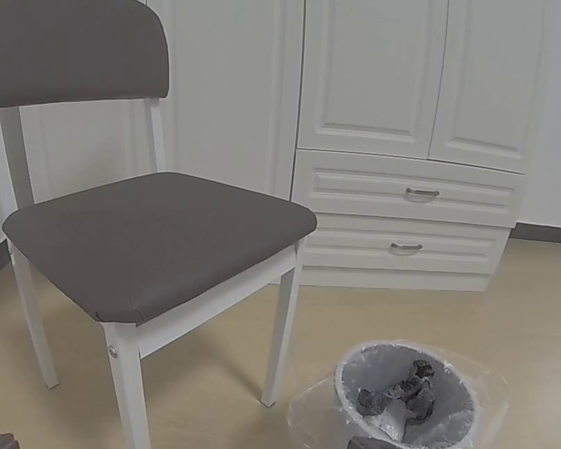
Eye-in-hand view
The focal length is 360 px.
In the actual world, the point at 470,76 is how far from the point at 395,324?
745 mm
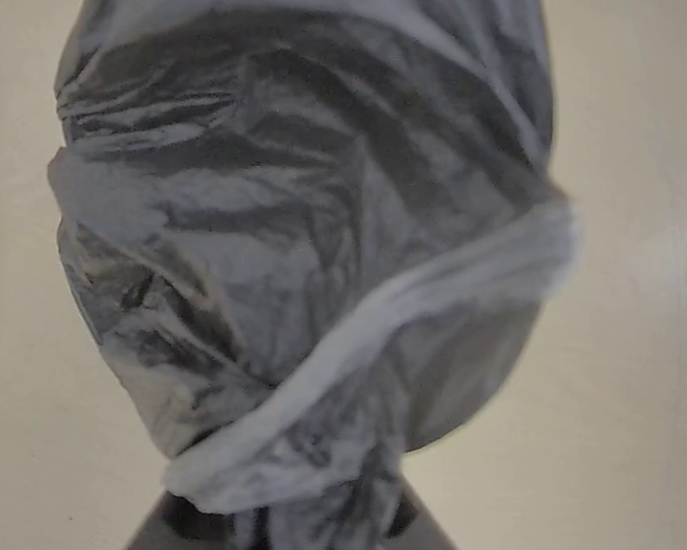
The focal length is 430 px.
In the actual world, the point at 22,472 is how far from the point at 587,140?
539 mm
